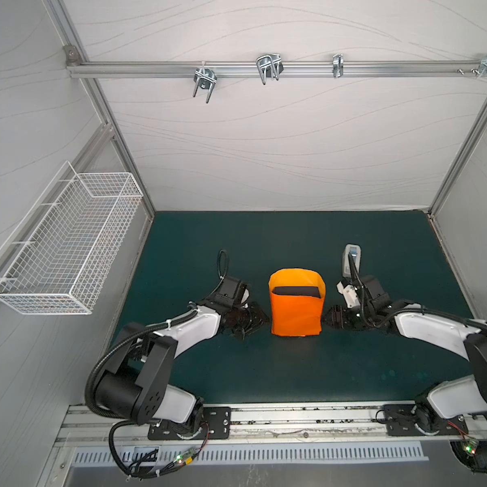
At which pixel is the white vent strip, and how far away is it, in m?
(386, 452), 0.717 m
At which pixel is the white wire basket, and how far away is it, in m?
(61, 255), 0.703 m
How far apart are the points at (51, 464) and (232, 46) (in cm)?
113.9
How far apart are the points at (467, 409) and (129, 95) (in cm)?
116.4
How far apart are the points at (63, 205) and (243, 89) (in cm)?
57.8
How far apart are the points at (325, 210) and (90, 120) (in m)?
0.889
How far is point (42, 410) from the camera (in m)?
0.689
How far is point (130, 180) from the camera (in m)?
0.774
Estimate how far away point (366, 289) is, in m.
0.730
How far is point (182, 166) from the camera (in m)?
1.105
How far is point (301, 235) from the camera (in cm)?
120.0
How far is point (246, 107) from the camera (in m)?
0.930
